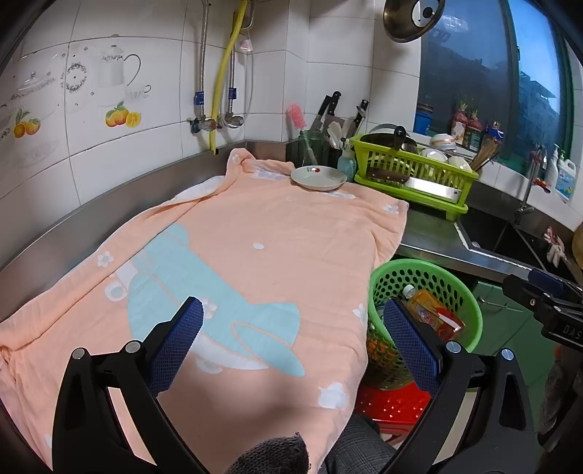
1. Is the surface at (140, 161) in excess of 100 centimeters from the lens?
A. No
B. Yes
A
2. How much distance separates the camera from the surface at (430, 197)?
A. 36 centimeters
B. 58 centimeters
B
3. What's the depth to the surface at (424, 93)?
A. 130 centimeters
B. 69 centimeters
B
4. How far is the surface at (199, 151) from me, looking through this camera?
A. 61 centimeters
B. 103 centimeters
A
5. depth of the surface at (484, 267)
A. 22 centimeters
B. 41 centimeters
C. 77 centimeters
B
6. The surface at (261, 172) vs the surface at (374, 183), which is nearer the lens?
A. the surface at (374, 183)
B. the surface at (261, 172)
A
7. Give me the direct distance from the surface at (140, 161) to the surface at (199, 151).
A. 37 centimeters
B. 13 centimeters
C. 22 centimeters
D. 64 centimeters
C
